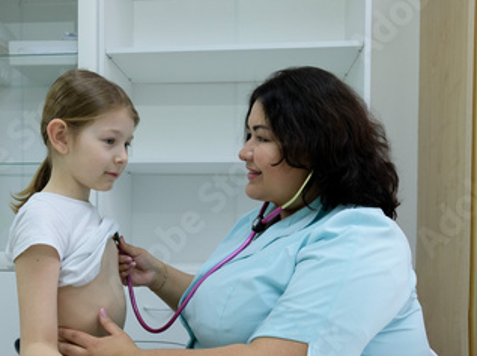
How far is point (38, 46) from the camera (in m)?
1.958
